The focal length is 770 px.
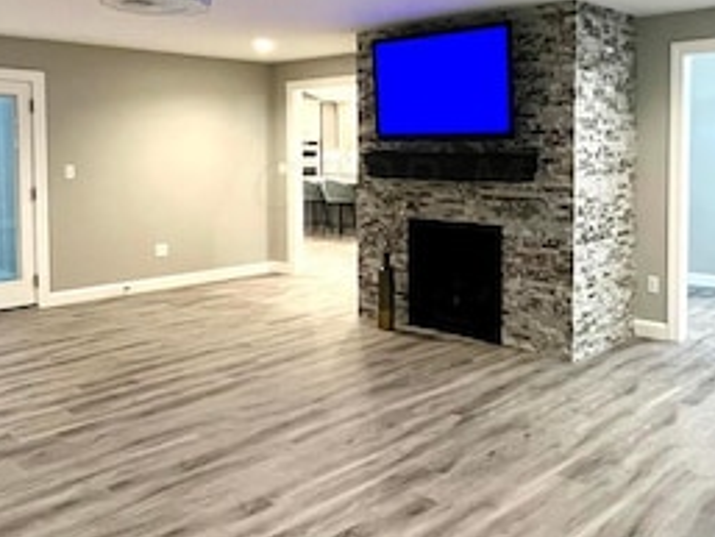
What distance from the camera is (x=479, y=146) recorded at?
18.2 feet

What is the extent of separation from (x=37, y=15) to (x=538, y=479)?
16.0 feet

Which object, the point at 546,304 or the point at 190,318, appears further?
the point at 190,318

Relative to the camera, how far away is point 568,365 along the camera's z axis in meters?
5.13

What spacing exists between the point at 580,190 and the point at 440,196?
1.20 metres

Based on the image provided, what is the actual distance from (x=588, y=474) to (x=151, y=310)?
4.77 m

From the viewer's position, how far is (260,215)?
8989mm

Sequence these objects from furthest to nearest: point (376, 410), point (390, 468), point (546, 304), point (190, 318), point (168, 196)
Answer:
point (168, 196), point (190, 318), point (546, 304), point (376, 410), point (390, 468)

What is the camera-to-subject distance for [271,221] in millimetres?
9095

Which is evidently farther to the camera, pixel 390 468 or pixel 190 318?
pixel 190 318

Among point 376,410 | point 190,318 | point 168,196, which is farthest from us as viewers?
point 168,196

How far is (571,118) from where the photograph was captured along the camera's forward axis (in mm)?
4981

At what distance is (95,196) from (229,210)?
150cm

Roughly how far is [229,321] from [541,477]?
3.78 m

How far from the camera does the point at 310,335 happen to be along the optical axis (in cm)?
617

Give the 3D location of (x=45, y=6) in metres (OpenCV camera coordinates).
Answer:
(-2.17, -1.88, 5.48)

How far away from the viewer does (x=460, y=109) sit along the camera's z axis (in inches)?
216

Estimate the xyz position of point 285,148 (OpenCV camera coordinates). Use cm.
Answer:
(-78, -141, 875)

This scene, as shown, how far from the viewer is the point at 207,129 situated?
8.30m

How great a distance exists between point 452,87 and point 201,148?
3.65 meters

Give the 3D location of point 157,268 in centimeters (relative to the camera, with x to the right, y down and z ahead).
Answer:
(-201, -6, 819)

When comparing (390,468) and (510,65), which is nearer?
(390,468)

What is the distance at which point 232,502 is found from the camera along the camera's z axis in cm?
337
